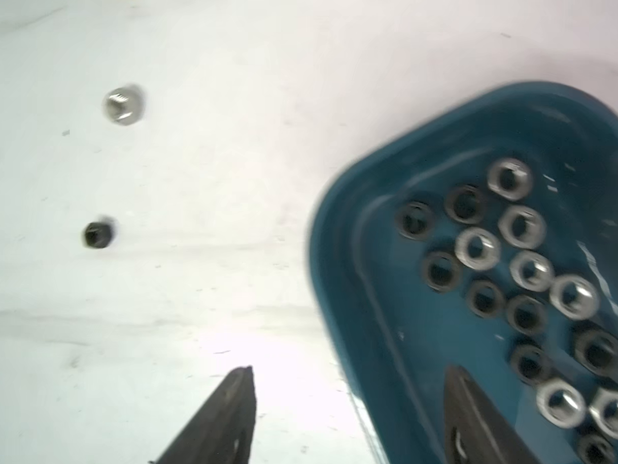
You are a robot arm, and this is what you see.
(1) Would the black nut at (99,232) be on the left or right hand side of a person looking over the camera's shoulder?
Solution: left
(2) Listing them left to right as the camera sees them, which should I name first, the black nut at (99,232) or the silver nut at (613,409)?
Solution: the black nut
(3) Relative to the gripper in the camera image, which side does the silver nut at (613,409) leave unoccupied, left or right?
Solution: left
